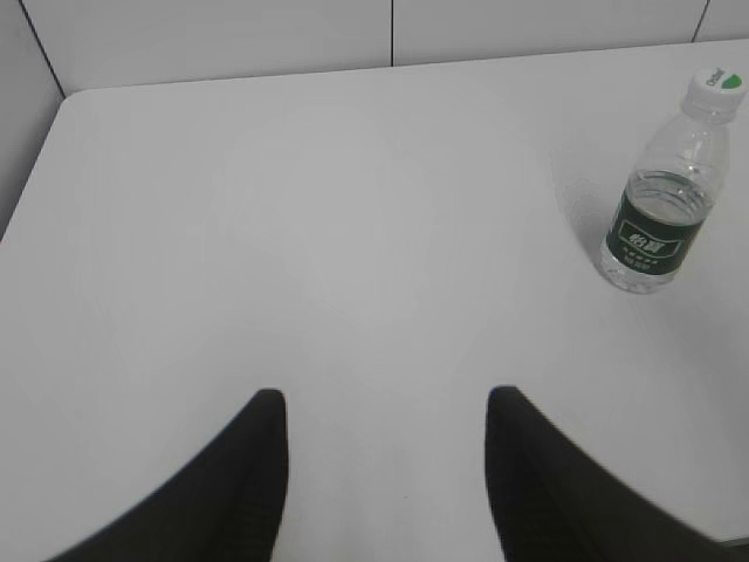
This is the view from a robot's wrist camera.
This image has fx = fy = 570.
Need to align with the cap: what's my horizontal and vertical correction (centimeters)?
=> 20.8 centimeters right / 4.6 centimeters up
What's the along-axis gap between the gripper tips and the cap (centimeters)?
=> 27.7 centimeters
